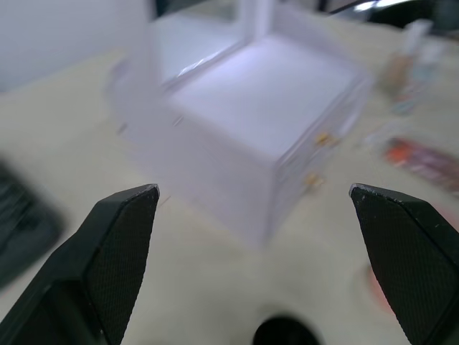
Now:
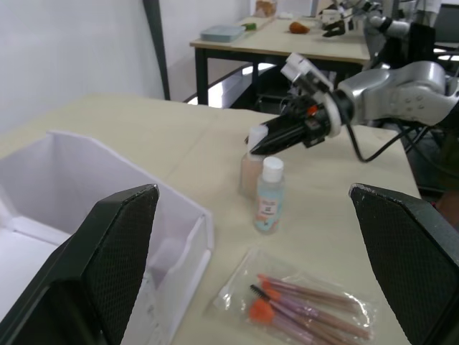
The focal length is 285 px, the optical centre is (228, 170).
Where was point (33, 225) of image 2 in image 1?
[278, 38]
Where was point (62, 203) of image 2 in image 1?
hidden
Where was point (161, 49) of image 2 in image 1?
out of view
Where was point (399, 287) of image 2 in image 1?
on the gripper
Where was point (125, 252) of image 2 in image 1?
on the gripper
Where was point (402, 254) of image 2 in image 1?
on the gripper
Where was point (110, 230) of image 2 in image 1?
on the gripper
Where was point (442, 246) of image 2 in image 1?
on the gripper
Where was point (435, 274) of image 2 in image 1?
on the gripper
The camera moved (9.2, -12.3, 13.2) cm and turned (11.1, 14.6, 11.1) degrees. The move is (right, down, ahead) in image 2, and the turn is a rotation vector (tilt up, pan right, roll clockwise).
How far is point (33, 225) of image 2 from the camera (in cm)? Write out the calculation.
In image 1: (278, 38)
Lens distortion: small
Corrected for the turn = (278, 38) rotated by (-11.1, -14.6, -11.1) degrees = (185, 101)
Disparity in x = 185 - 33 = 152 px
Pixels from centre = 185 - 228 = -43 px
Depth = (focal length × move right - pixels from centre × move ahead) / disparity = (285 × 9.2 - (-43) × 13.2) / 152 = (2622 - (-567.6)) / 152 = 3189.6 / 152 = 21.0 cm
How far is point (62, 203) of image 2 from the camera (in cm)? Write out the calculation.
In image 1: hidden, so can't triangulate
Depth by eye ≈ 31.2 cm
